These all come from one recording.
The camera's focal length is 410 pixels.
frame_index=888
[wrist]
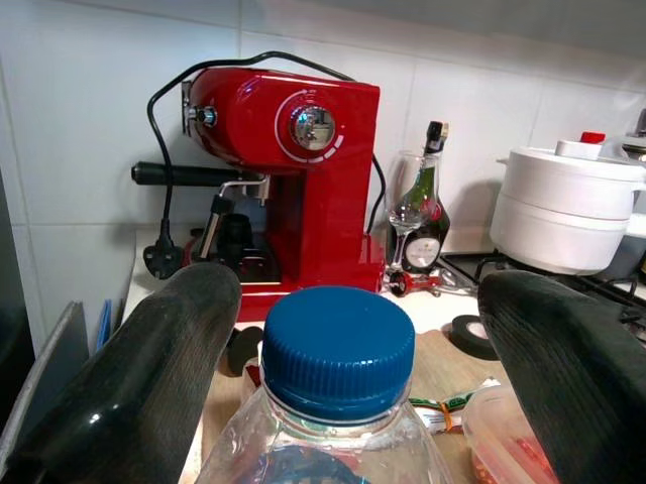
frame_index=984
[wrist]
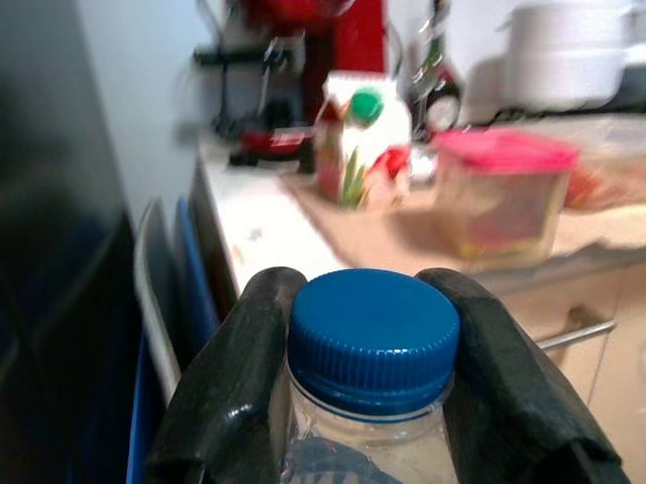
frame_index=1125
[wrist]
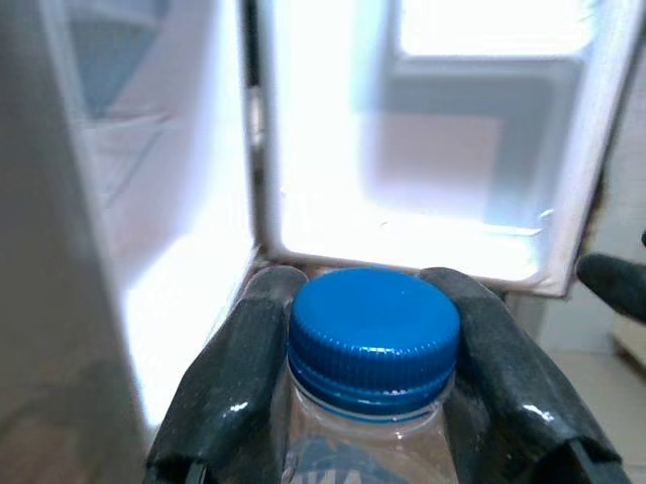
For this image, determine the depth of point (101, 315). 22.9 cm.
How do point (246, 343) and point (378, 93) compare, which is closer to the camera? Point (246, 343).
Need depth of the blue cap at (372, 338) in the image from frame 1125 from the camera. 6.3 cm.
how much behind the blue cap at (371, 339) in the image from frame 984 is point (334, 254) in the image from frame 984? 21.6 cm.
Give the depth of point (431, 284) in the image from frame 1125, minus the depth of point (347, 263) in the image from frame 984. -18.5 cm.
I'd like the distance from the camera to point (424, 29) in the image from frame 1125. 44.1 cm.
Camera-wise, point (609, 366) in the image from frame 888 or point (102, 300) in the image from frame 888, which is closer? Point (609, 366) in the image from frame 888.
